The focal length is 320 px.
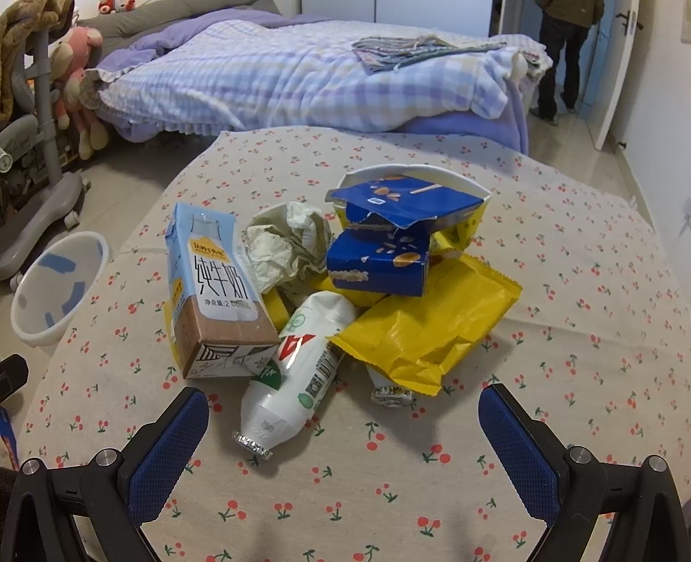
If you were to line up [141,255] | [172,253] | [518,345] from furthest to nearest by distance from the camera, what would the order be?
[141,255] > [518,345] > [172,253]

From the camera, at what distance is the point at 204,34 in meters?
1.01

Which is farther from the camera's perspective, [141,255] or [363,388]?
[141,255]

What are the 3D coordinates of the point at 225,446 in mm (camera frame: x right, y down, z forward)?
(-80, 100, 183)

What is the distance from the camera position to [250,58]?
55.7 centimetres

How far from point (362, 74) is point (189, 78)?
0.55 meters

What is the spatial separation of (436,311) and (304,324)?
0.09m

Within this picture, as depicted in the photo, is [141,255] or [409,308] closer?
[409,308]

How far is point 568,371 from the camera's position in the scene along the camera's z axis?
217 mm

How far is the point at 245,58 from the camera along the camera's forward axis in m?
0.56

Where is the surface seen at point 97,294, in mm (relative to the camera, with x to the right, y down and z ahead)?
(-267, 2, 269)

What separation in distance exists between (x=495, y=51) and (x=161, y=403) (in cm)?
60.3

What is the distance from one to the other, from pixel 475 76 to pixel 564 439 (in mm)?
432

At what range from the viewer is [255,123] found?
1.912 ft

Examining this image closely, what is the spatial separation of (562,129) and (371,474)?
219.8cm

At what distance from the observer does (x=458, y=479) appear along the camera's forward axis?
0.557 feet

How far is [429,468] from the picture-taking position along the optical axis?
0.576 ft

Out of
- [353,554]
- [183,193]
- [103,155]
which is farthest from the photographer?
[103,155]

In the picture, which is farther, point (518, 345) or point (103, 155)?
point (103, 155)

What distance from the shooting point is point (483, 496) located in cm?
16.1

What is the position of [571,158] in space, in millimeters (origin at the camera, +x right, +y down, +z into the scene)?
(1141, -685, 1247)

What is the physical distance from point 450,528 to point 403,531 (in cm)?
2.9

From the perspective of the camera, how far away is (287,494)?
6.53 inches
